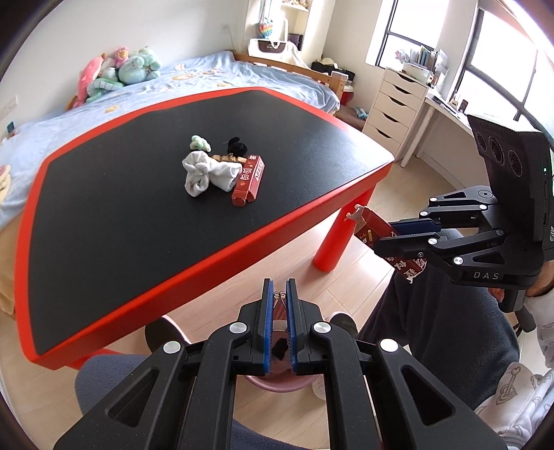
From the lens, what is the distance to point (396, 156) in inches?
53.07

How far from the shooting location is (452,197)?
156mm

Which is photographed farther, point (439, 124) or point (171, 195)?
point (439, 124)

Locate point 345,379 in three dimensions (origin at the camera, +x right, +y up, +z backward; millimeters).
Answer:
(20, -44, -51)

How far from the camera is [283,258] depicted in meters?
0.762

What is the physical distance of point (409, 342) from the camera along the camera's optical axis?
0.918ft

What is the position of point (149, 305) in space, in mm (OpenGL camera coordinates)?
(-119, -64, -160)

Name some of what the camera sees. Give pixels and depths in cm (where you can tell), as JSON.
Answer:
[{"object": "green wad", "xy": [200, 143], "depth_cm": 28.4}, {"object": "bed", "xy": [207, 80], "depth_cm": 84.5}, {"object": "pink bin", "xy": [277, 384]}, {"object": "black table", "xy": [138, 194], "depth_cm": 22.7}]

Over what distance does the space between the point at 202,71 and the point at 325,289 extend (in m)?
1.440

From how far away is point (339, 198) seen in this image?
29.2 centimetres

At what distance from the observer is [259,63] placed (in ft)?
3.697

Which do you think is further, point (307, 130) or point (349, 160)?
point (307, 130)

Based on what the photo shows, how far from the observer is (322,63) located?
1622 millimetres

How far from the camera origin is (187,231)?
206 millimetres

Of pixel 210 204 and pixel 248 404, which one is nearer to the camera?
pixel 210 204

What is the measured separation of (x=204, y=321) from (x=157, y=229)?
0.474 m

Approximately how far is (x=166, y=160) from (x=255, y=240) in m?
0.196

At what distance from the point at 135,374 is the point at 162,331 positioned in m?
0.567
